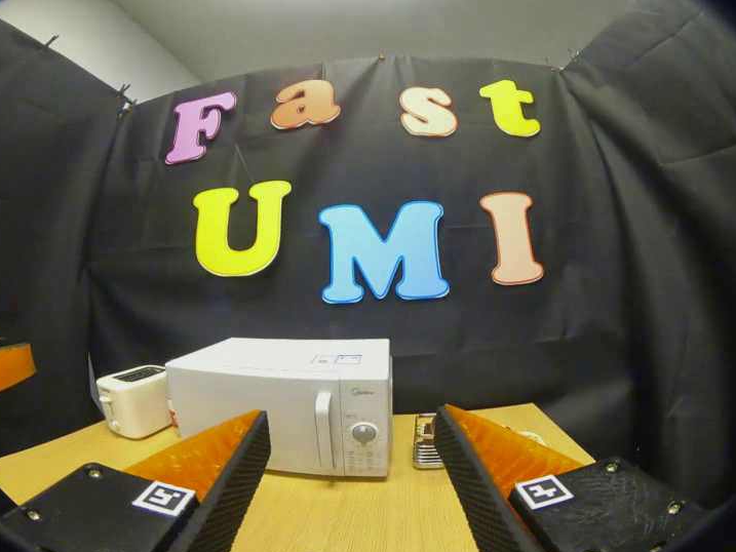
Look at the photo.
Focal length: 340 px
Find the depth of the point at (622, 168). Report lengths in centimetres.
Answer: The depth is 74 cm.
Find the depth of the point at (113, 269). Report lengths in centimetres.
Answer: The depth is 91 cm.
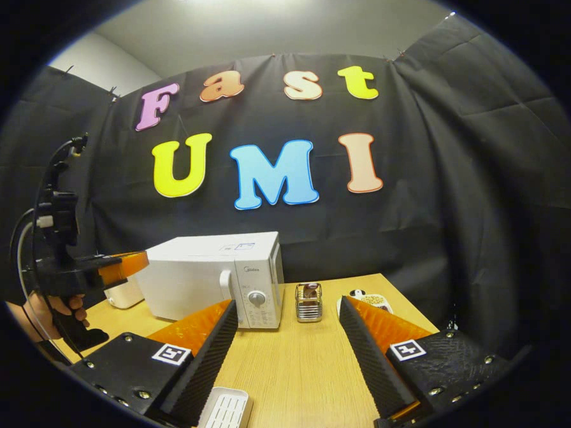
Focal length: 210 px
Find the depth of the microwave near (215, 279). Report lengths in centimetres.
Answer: The depth is 44 cm.
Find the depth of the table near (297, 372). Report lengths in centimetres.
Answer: The depth is 29 cm.
